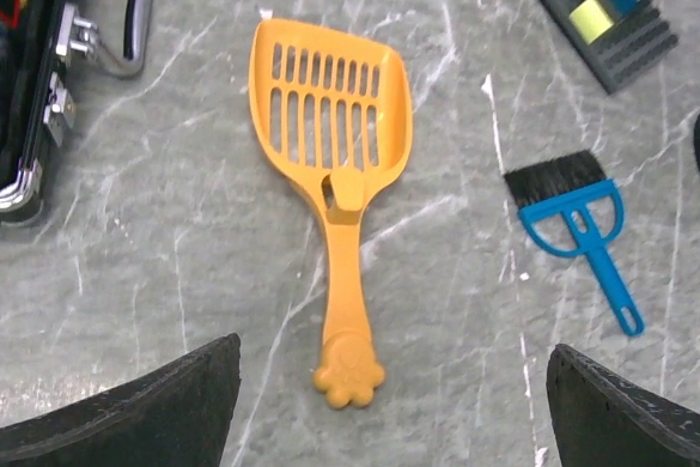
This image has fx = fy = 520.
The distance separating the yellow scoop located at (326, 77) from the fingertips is 253 mm.
